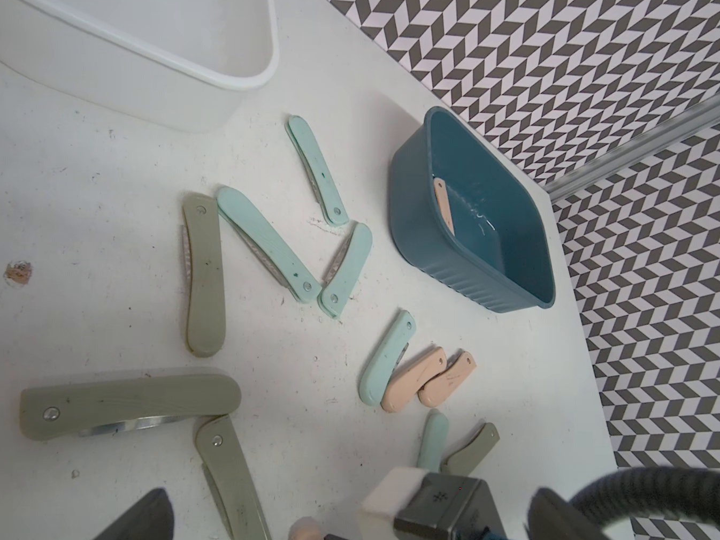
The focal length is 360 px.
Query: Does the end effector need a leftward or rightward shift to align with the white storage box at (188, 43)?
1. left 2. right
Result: 1
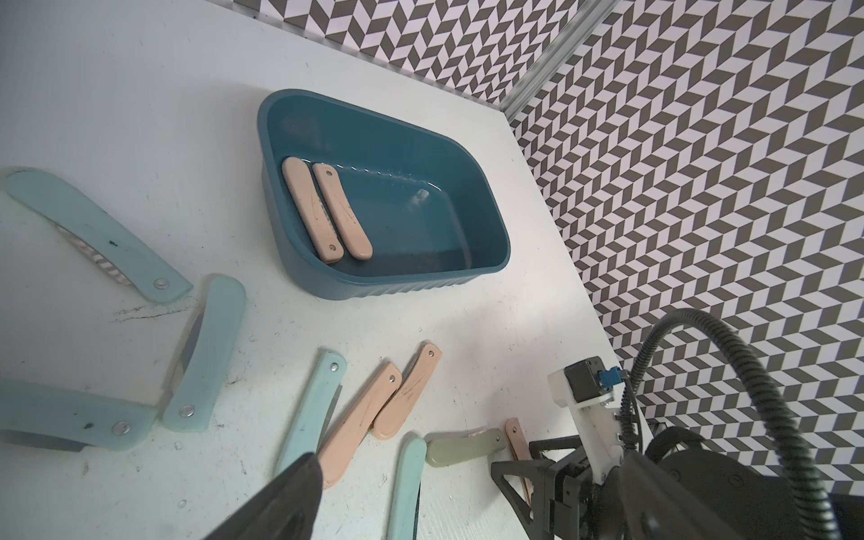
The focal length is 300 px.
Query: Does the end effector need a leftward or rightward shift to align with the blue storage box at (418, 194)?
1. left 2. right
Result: 1
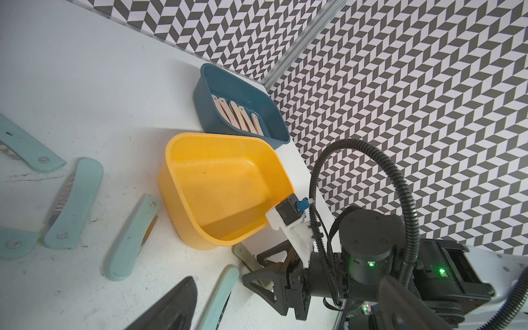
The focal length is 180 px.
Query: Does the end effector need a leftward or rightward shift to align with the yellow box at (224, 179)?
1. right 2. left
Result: 2
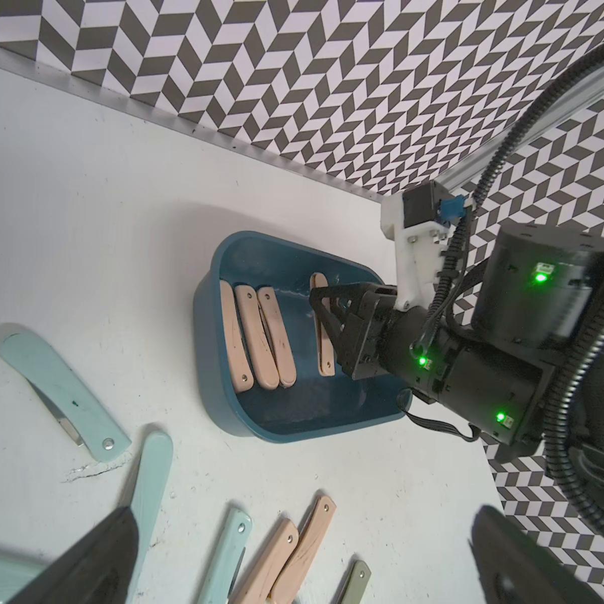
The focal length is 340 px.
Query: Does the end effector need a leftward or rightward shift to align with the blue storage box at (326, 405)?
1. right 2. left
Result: 1
